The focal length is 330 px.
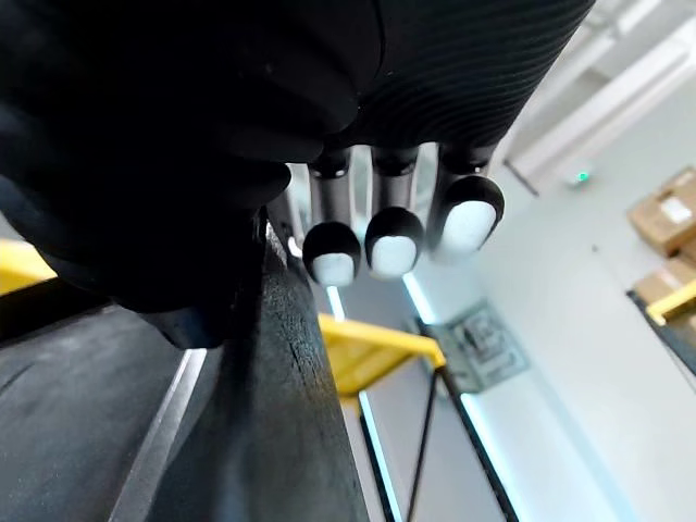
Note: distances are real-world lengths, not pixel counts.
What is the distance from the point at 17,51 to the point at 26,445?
20.4cm

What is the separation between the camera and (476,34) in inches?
2.33

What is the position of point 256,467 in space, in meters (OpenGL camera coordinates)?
(-0.017, -0.041, -0.069)

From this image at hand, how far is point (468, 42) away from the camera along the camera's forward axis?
0.061m

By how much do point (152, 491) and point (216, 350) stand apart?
0.039m

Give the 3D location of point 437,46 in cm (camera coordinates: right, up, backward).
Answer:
(1.9, 4.3, -6.2)

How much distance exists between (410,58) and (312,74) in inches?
0.90

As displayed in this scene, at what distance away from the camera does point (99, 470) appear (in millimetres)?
131

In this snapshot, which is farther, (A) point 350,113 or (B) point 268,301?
(B) point 268,301

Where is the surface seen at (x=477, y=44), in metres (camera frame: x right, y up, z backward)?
(0.026, 0.043, -0.061)

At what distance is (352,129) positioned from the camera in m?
0.093

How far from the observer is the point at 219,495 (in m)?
0.065

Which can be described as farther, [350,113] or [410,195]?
[410,195]

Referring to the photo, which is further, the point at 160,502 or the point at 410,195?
the point at 410,195

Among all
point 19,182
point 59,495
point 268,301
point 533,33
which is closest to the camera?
point 19,182

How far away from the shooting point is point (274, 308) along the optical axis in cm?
9.7

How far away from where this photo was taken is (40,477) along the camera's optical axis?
141mm

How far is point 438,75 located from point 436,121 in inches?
0.79

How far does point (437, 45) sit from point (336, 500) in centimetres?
10.0

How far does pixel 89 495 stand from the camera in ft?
0.405

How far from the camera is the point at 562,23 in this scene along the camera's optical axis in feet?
0.228

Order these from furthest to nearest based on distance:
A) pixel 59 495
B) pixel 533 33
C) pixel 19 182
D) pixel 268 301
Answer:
pixel 59 495 → pixel 268 301 → pixel 533 33 → pixel 19 182

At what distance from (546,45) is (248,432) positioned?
109 millimetres
